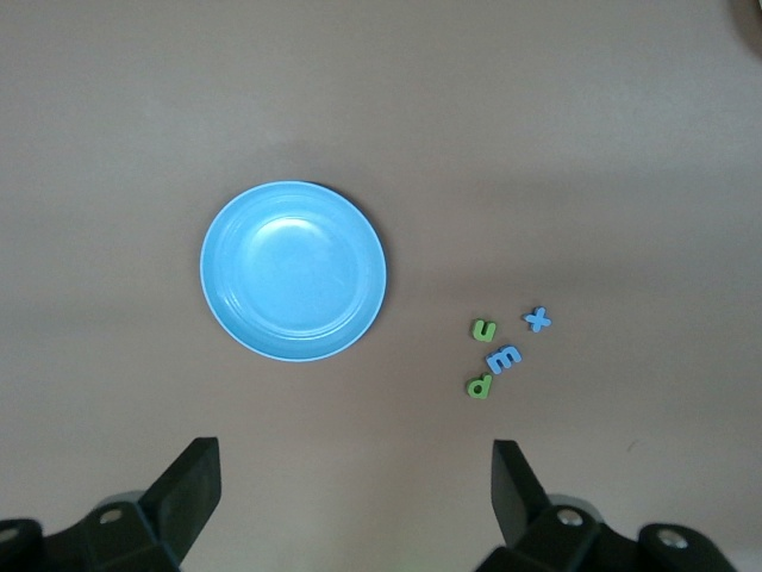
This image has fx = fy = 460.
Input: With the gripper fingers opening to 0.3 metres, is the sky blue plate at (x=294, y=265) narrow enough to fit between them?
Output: Yes
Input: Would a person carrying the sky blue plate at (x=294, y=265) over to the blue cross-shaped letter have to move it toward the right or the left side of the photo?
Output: Right
